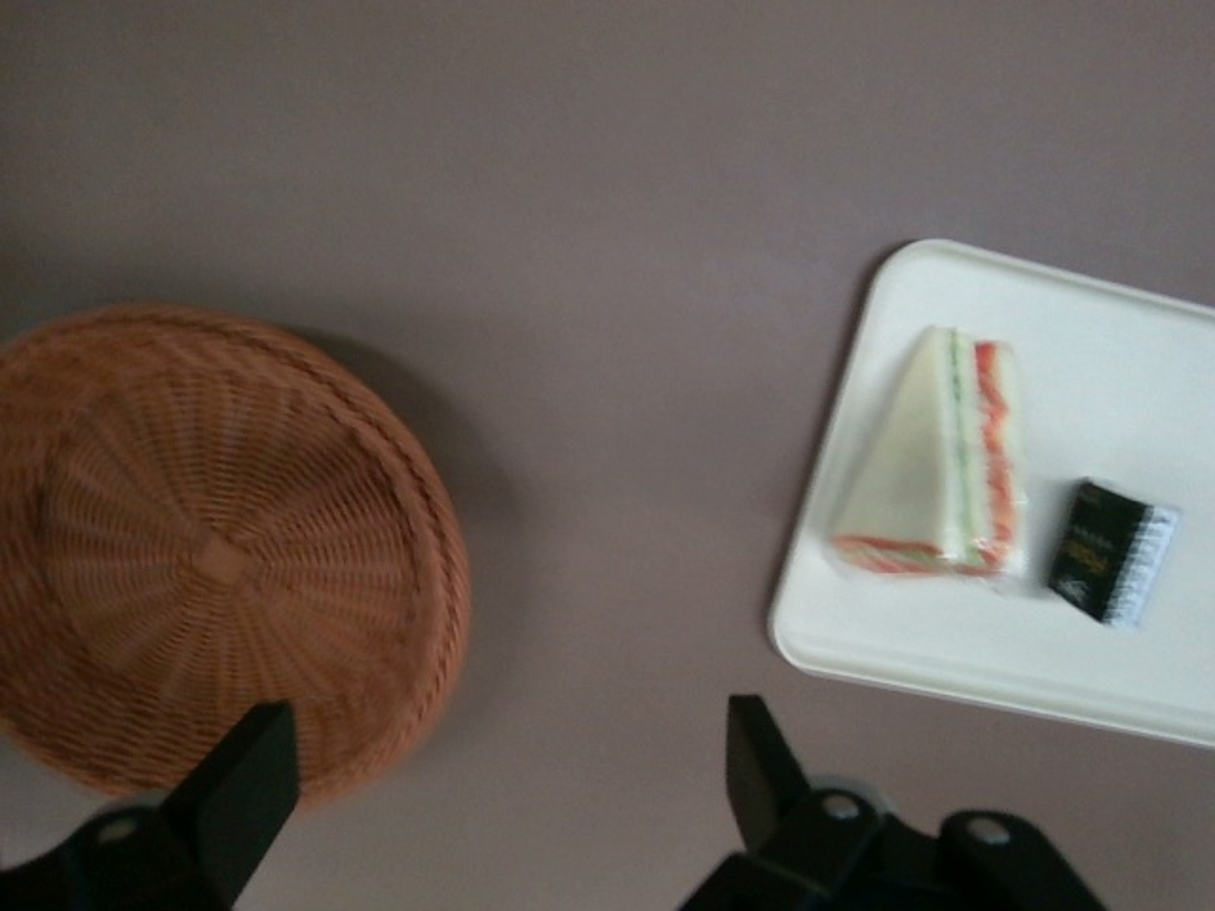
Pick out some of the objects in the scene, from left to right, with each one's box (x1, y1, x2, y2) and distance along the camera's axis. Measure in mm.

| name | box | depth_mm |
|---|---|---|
| brown wicker basket | [0, 304, 469, 803] | 423 |
| white tray | [771, 241, 1215, 746] | 431 |
| sandwich wedge | [832, 328, 1023, 575] | 366 |
| small black packet | [1048, 480, 1181, 628] | 412 |

